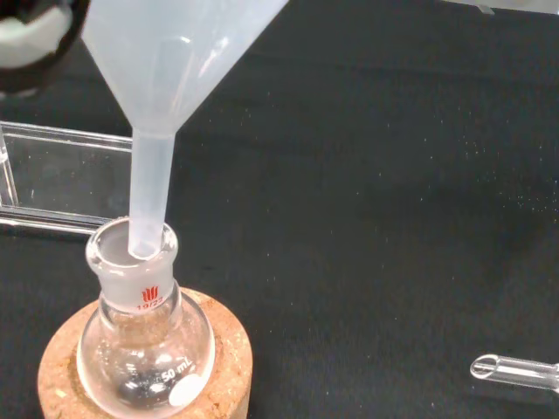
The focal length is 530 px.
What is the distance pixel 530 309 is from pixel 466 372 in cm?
6.6

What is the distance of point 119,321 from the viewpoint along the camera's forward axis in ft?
0.577

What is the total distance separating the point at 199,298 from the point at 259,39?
1.398 feet

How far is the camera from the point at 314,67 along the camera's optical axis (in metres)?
0.544

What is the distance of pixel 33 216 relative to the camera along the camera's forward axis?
0.306m

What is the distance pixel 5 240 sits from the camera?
0.955 ft

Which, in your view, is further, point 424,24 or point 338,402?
point 424,24

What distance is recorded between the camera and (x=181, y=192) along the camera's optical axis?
345 mm

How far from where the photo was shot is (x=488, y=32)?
0.707 metres

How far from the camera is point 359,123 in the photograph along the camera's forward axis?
0.453m

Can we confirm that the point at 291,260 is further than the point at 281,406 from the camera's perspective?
Yes

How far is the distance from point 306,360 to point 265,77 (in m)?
0.331

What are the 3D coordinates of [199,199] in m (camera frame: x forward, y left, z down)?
(0.341, 0.053, -0.007)

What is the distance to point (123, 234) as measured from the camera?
0.554 ft

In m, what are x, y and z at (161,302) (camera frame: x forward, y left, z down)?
(0.175, 0.040, 0.030)

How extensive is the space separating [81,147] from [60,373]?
0.207 m

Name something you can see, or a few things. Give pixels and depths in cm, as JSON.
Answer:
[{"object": "flask", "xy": [143, 335], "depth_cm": 18.1}]

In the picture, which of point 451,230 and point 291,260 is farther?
point 451,230
